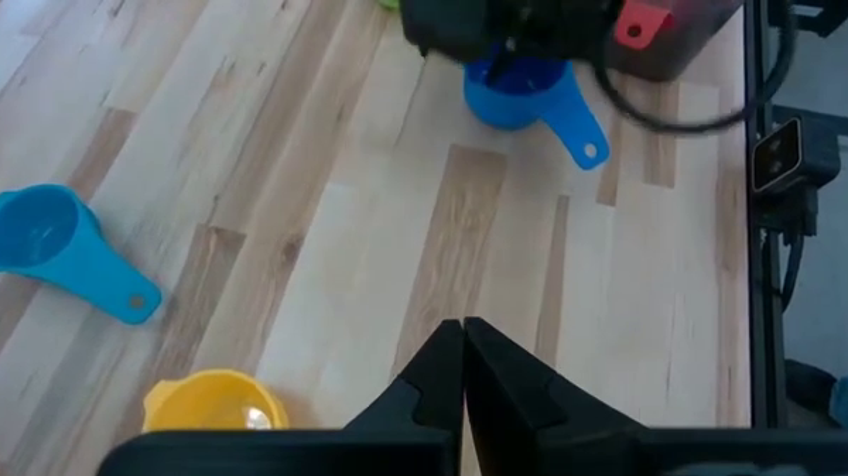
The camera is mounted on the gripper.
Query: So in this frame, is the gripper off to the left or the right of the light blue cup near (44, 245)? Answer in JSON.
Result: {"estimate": "right"}
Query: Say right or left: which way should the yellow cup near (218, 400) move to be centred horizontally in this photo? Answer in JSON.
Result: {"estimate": "right"}
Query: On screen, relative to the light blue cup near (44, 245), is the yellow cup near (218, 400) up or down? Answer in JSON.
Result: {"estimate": "down"}
